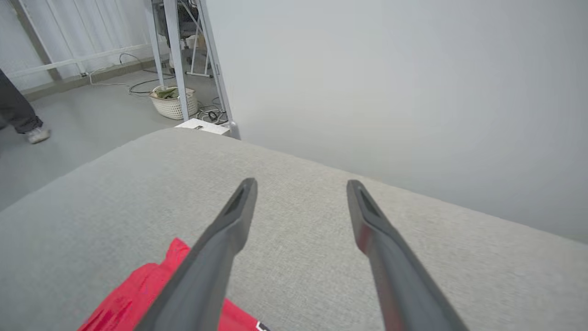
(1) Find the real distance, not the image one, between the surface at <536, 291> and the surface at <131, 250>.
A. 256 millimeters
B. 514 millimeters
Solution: B.
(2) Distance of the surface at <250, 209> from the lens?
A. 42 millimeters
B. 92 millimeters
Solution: B.
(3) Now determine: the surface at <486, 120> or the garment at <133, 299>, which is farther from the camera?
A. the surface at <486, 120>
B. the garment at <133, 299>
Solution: A.
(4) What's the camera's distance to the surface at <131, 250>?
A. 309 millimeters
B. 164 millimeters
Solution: A.
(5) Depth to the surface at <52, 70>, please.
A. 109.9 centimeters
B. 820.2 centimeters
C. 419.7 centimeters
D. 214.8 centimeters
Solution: D.
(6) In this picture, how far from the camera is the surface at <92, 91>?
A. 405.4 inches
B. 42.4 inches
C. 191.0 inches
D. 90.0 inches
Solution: D.
